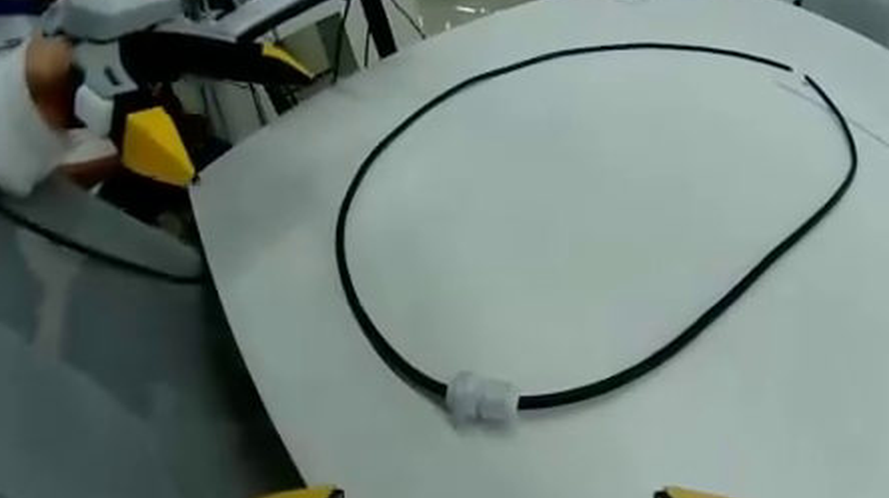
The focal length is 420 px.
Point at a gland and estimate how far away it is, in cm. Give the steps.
Position in the image: (479, 405)
Edges: (445, 400), (517, 400)
Size in the image = 517 - 445 = 72 px
True size ≈ 3.4 cm
Distance from the camera = focal length × true size / size in the image = 420 × 3.4 / 72 = 19.8 cm
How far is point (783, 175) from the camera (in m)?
0.269
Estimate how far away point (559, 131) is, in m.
0.330
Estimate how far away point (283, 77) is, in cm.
24.3
